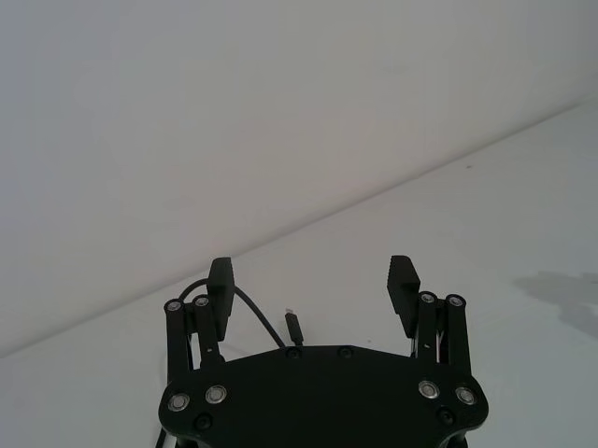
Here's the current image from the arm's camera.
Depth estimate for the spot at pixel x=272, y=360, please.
~113 mm
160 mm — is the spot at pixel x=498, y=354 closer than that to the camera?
no
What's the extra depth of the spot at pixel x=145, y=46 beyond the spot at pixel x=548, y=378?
~75 mm
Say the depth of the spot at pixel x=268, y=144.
~493 mm
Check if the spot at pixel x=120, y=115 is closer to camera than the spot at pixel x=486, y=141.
yes
